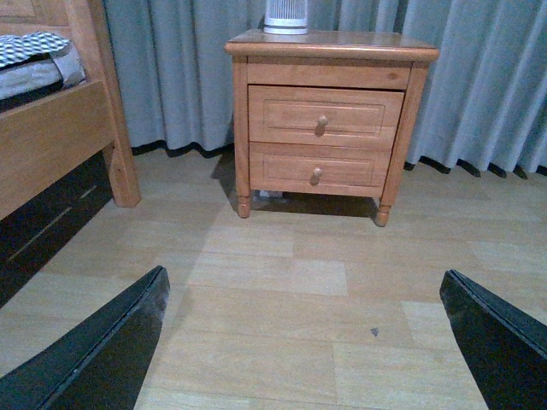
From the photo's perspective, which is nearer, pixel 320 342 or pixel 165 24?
pixel 320 342

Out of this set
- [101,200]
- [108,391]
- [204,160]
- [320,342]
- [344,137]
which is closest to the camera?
[108,391]

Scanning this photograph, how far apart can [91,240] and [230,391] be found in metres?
0.58

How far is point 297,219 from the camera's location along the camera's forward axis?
1029 mm

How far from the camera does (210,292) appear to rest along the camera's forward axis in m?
0.77

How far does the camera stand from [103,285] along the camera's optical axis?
767 millimetres

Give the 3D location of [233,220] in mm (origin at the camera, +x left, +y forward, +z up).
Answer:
(118, 1024, -33)

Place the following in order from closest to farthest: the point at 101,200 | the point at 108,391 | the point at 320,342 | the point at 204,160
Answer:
1. the point at 108,391
2. the point at 320,342
3. the point at 101,200
4. the point at 204,160

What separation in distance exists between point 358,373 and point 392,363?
0.07 m

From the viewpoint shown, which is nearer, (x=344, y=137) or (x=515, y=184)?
(x=344, y=137)

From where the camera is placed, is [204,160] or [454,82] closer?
[454,82]

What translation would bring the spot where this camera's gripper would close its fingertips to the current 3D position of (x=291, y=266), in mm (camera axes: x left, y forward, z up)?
(-35, 746, -120)

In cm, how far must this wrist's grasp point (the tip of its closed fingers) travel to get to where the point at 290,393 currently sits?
55.4

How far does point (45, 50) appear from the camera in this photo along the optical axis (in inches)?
27.13

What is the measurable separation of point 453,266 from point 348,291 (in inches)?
11.72

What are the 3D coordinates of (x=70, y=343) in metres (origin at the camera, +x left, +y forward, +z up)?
(0.041, 0.068, -0.027)

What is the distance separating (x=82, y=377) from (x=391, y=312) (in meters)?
0.75

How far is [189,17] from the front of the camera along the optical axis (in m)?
1.05

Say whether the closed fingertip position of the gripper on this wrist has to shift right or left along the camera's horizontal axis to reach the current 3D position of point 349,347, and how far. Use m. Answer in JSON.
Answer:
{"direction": "right", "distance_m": 0.139}

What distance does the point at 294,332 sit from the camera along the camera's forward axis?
0.68 m

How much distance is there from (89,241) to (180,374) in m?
0.49

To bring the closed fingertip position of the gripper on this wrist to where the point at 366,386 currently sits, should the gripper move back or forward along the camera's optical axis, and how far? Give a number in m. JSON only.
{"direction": "forward", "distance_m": 0.484}

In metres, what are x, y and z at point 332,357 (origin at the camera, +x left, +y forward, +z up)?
(-0.110, 0.633, -0.275)

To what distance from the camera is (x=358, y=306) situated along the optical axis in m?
0.74

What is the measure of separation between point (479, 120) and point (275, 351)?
1.07 m

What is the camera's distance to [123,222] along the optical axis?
0.99 metres

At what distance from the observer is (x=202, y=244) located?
0.92 metres
